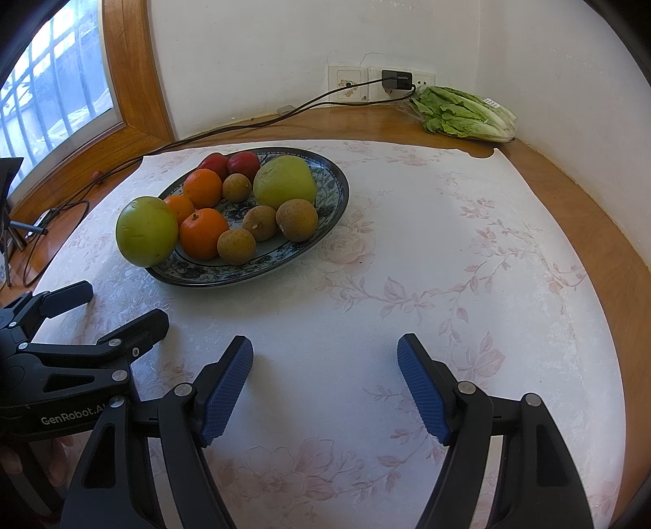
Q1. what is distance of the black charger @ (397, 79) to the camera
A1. 15 in

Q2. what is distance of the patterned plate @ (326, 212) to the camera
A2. 7 in

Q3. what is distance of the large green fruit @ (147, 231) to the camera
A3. 5 in

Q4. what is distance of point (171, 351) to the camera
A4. 5 in

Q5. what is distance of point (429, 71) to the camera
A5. 16 in

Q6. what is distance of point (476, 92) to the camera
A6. 18 in

